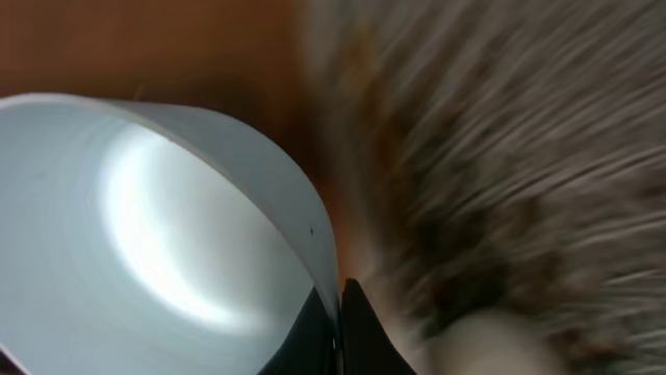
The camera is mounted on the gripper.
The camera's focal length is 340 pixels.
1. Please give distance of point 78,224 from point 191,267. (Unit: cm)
The straight-line distance between point 78,224 and point 191,267 is 5.0 centimetres.
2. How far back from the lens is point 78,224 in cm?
The distance from the camera to point 78,224 comes out to 14.3 centimetres.
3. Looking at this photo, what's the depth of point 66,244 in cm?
The camera depth at point 66,244 is 14.1 centimetres.
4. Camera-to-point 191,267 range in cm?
Judging by eye, point 191,267 is 15.8 centimetres from the camera.
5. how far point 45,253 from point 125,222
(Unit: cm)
Between point 45,253 and point 125,222, the distance is 3.0 centimetres.
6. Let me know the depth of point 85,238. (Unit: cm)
The image puts point 85,238 at a depth of 14.6 centimetres.
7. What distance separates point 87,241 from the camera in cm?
In this image, the depth of point 87,241 is roughly 14.7 centimetres.
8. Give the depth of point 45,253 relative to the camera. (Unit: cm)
The image puts point 45,253 at a depth of 13.5 centimetres.
